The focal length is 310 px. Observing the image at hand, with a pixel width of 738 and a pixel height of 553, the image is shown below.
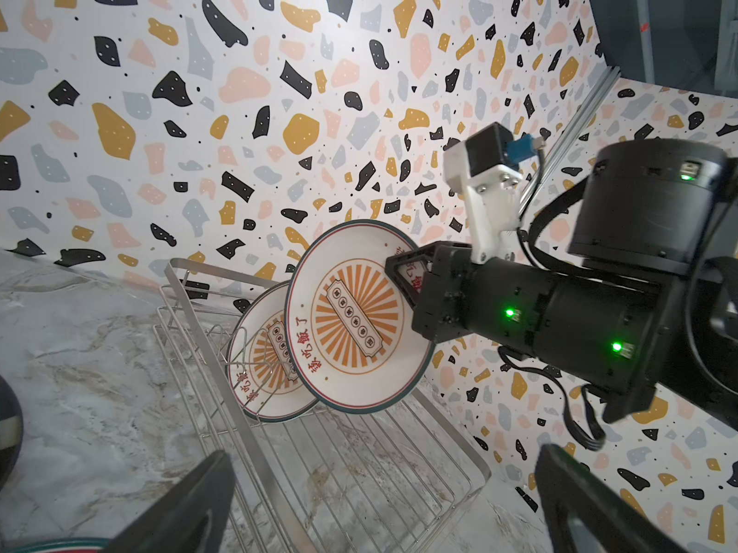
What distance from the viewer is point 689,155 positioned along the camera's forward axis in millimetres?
141

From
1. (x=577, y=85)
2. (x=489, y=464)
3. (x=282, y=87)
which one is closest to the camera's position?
(x=282, y=87)

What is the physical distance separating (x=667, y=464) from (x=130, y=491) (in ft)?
2.81

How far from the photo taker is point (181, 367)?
1.355ft

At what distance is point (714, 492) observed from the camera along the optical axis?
50.9cm

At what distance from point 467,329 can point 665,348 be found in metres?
0.11

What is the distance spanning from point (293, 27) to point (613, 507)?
23.53 inches

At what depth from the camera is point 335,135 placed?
58.4 centimetres

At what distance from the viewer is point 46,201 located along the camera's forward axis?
0.44m

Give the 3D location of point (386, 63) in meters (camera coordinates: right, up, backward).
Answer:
(0.033, 0.355, -0.571)

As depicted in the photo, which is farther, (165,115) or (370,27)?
(370,27)

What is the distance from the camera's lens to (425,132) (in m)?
0.67

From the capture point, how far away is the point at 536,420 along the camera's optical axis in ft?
2.40

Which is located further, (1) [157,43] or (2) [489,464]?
(2) [489,464]

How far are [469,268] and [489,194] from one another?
55 mm

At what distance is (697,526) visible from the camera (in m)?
0.51

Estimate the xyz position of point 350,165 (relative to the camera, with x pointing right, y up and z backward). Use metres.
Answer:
(-0.035, 0.202, -0.622)
